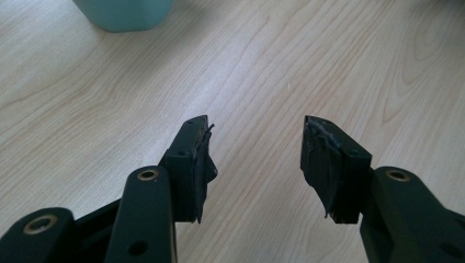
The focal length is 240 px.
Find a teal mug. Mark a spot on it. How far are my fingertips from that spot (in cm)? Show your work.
Where the fingertips would meet: at (252, 147), depth: about 11.4 cm
Teal mug: at (120, 15), depth: about 16.3 cm
Ahead = object depth - fingertip depth = 16.3 - 11.4 = 4.9 cm
Right of the fingertips: about -8.7 cm
Down from the fingertips: about -8.8 cm
Straight-line distance = sqrt(ahead^2 + right^2 + down^2) = sqrt(4.9^2 + (-8.7)^2 + (-8.8)^2) = 13.3 cm
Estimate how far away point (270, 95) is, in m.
0.185
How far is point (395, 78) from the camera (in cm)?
20.8
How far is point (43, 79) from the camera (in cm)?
16.4
